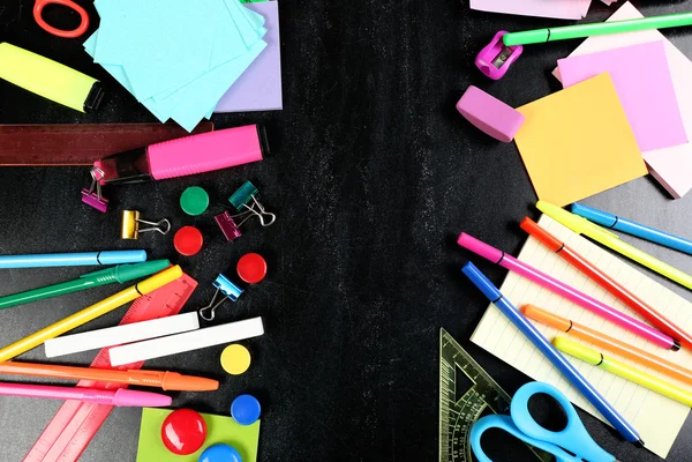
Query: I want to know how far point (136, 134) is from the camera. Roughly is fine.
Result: 58 centimeters
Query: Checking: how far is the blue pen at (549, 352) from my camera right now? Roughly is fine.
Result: 56 centimeters
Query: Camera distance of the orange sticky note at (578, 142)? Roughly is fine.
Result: 58 centimeters
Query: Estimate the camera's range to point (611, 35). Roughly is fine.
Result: 59 centimeters
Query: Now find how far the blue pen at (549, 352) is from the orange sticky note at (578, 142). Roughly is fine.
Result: 15 centimeters
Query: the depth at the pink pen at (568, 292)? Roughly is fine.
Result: 57 centimeters
